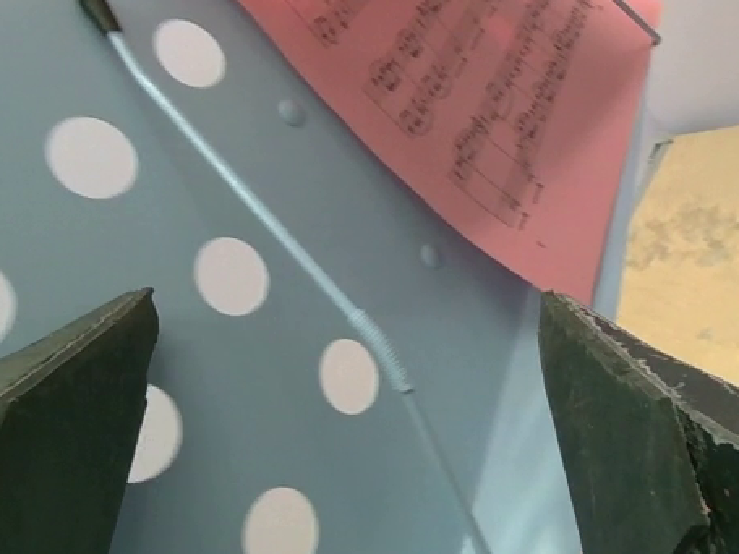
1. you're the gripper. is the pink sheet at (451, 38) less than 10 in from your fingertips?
yes
